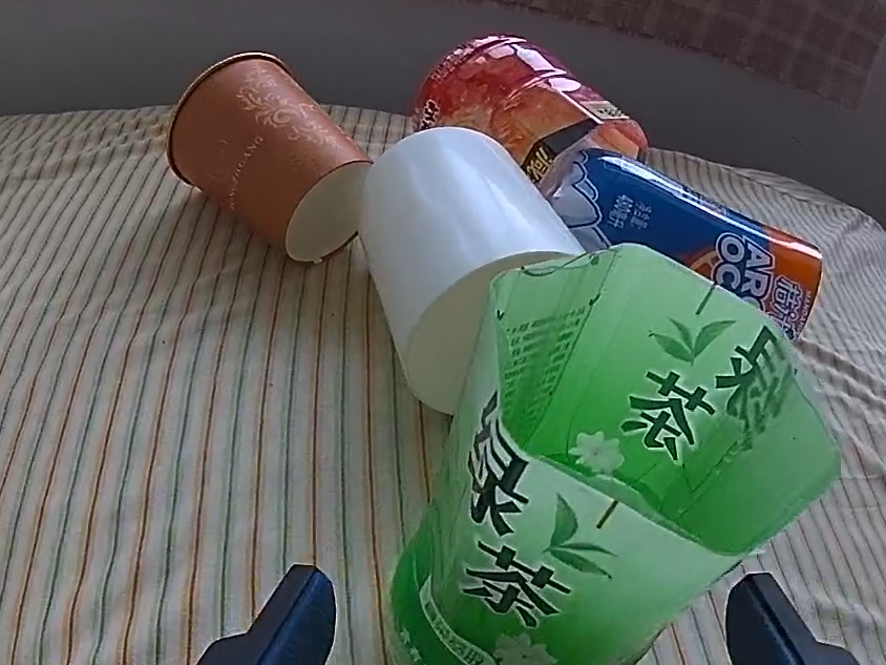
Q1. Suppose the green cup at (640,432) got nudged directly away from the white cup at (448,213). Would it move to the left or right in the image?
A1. right

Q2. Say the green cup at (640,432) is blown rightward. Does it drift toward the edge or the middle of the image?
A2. the edge

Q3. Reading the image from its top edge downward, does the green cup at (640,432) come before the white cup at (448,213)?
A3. no

